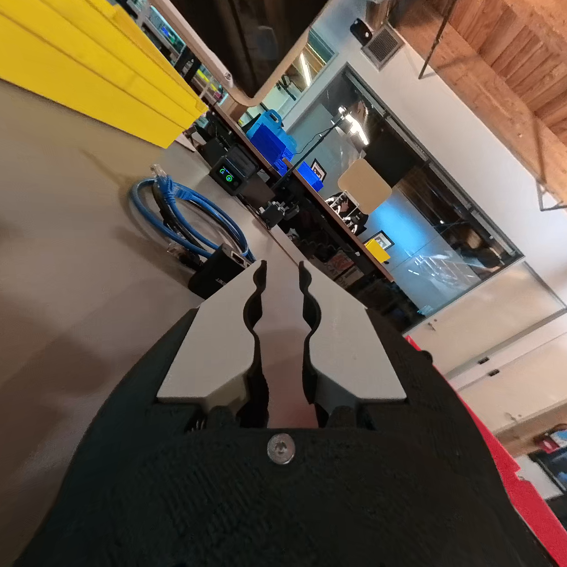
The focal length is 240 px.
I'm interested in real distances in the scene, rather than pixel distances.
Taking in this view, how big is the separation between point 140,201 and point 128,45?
6.91 inches

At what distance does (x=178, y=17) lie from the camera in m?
0.427

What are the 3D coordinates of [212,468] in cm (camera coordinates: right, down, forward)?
(-1.4, 3.7, 4.7)

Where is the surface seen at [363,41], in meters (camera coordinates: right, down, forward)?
(1.103, -3.312, 3.260)

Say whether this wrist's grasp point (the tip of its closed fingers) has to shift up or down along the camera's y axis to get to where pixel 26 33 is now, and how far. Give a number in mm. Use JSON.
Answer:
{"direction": "up", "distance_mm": 193}

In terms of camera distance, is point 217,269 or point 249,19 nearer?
point 217,269

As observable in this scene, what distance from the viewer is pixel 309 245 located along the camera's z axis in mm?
1839

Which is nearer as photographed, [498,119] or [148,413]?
[148,413]

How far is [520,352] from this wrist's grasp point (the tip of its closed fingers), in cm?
494.0

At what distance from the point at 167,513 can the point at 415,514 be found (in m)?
0.043

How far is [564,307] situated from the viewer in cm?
331.9

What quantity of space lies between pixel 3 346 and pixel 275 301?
10.62 inches

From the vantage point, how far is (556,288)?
3277 mm

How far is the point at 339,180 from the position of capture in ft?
5.653

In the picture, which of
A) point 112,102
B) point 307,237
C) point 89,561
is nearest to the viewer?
point 89,561

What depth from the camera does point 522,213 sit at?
126.98 inches

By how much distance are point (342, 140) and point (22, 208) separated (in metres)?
4.298

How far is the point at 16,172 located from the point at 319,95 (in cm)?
447.1

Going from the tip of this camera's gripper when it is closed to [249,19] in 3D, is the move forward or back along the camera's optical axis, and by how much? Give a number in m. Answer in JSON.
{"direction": "forward", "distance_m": 0.320}

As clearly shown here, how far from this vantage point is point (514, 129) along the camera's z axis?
300.6 centimetres

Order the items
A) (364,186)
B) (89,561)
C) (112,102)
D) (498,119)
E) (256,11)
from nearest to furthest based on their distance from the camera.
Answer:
(89,561)
(112,102)
(256,11)
(364,186)
(498,119)

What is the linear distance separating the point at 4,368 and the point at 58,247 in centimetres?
8.1

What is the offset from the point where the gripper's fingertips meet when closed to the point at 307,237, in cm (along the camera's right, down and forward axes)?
(18.9, -34.4, 168.8)

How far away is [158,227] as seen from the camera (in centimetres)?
22.0

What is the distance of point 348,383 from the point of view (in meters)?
0.067

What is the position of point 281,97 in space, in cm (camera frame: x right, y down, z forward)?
(-3.1, -296.2, 379.6)

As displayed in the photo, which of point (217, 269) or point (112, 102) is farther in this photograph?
point (112, 102)
